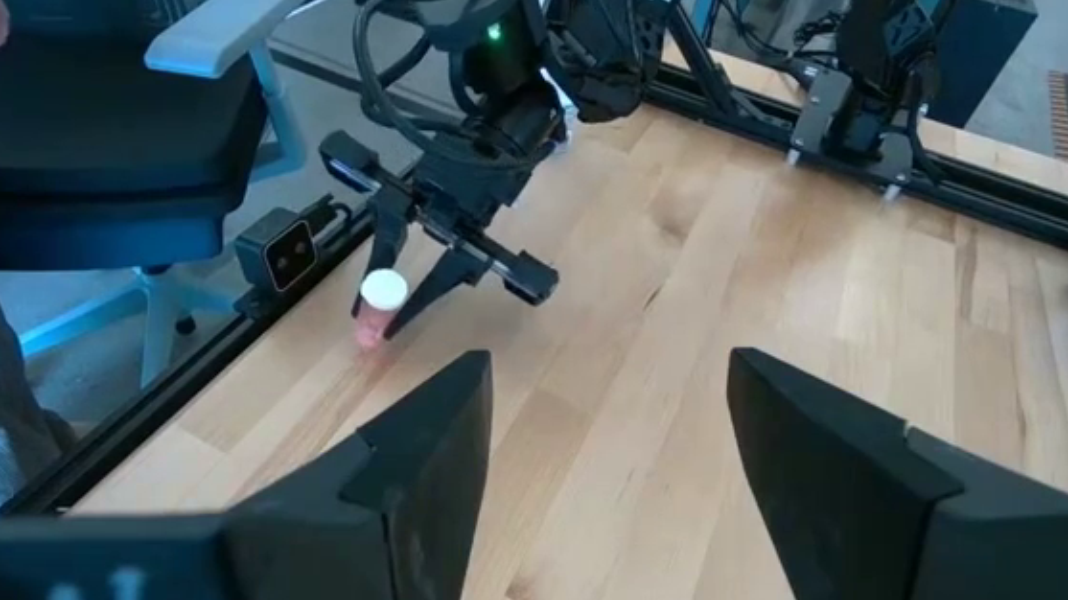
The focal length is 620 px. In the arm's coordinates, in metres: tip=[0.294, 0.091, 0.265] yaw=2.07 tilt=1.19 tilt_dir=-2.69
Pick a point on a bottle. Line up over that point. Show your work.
Bottle: pixel (378, 305)
Where the gripper would land: below the picture
Error right in the picture ≈ -0.103 m
Error up in the picture ≈ 0.208 m
Picture right, in the arm's axes = (cos(yaw), sin(yaw)) = (cos(2.07), sin(2.07)) = (-0.479, 0.878)
Picture up, in the arm's axes = (-sin(yaw), cos(yaw)) = (-0.878, -0.479)
Move = error right * picture right + error up * picture up = -0.103 * (-0.479, 0.878) + 0.208 * (-0.878, -0.479) = (-0.133, -0.190) m
Goal = tip + move = (0.294, 0.091) + (-0.133, -0.190) = (0.161, -0.099) m
Distance to move = sqrt((-0.133)^2 + (-0.190)^2) = 0.232 m
Already lined up (within 0.02 m)? 0.232 >= 0.02, so no
